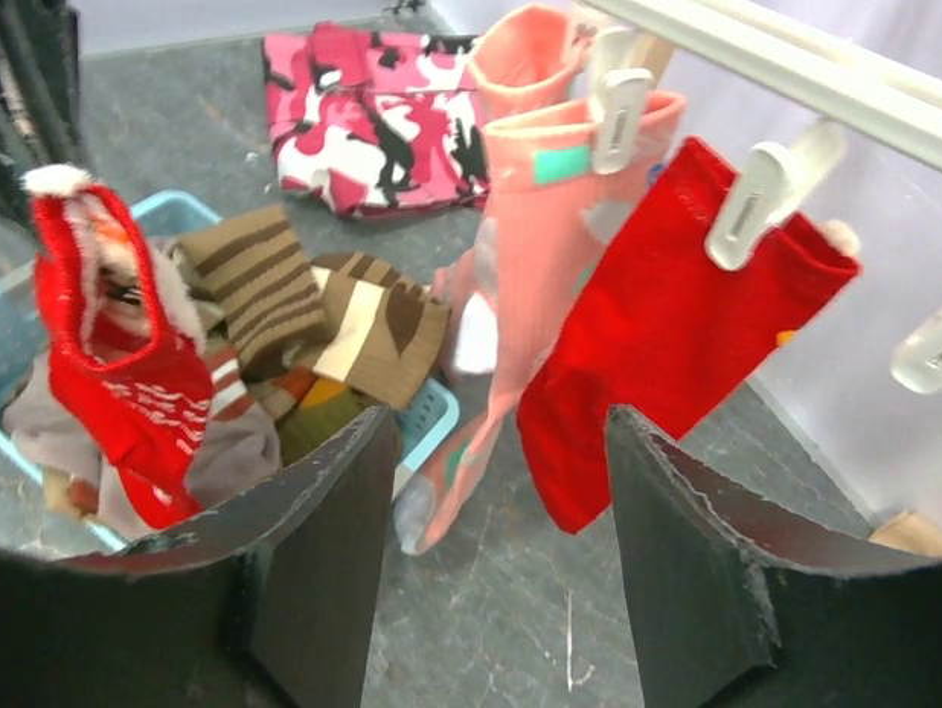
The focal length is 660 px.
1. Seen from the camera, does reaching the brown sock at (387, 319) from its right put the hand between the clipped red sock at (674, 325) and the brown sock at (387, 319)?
yes
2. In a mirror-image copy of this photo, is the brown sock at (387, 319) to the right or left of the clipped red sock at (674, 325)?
right
